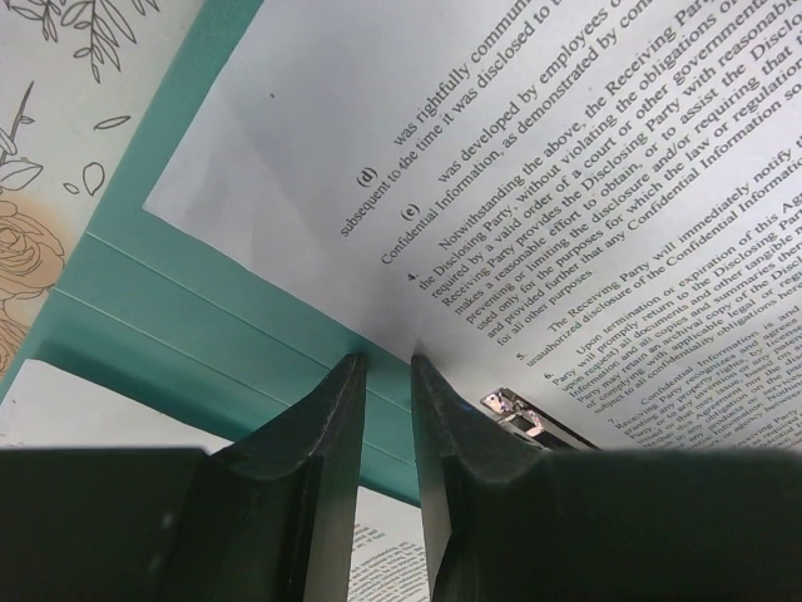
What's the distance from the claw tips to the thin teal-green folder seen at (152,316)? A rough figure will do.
The fingertips are 7 cm from the thin teal-green folder seen at (152,316).
